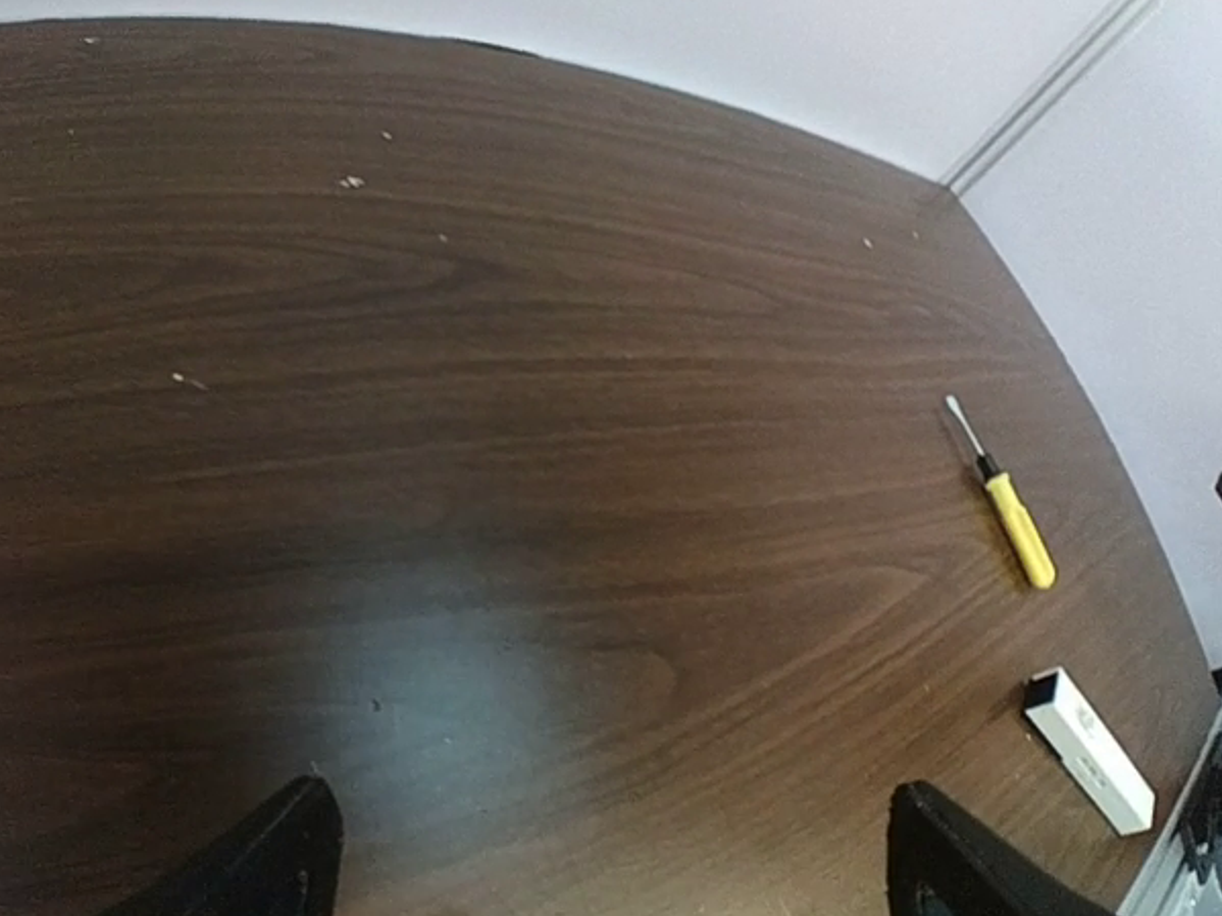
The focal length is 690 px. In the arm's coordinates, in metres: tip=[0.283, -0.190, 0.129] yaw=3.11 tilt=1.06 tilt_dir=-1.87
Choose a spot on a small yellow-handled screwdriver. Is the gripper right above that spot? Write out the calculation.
Small yellow-handled screwdriver: at (1016, 521)
Spot straight below the gripper: (439, 841)
Gap right in the picture ≈ 0.352 m
Gap up in the picture ≈ 0.188 m
Picture right, in the arm's axes = (cos(yaw), sin(yaw)) = (cos(3.11), sin(3.11)) = (-1.000, 0.032)
Picture up, in the arm's axes = (-sin(yaw), cos(yaw)) = (-0.032, -1.000)
Move = gap right × picture right + gap up × picture up = 0.352 × (-1.000, 0.032) + 0.188 × (-0.032, -1.000) = (-0.358, -0.177) m
Target = tip + move = (0.283, -0.190) + (-0.358, -0.177) = (-0.075, -0.367) m
Distance to move = √((-0.358)² + (-0.177)²) = 0.399 m
Lined up (within 0.02 m)? 0.399 ≥ 0.02, so no
